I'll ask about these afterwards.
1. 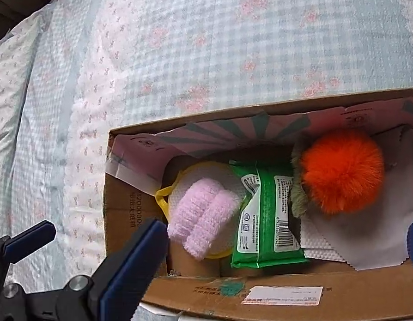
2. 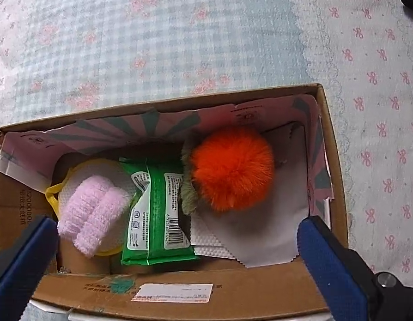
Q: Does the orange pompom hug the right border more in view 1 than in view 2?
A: yes
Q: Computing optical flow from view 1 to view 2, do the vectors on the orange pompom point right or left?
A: left
